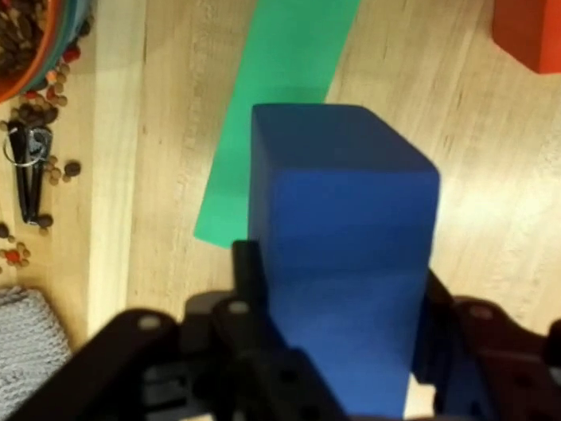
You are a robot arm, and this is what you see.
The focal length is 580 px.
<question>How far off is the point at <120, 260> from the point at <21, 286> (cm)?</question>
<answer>8.0 centimetres</answer>
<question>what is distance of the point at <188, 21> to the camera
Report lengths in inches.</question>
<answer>11.8 inches</answer>
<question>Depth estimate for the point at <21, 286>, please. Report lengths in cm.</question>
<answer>38.8 centimetres</answer>
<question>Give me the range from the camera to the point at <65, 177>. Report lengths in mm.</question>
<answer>344 millimetres</answer>
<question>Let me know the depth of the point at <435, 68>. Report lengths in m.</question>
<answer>0.298 metres</answer>
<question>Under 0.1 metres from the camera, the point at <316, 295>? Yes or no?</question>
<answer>no</answer>
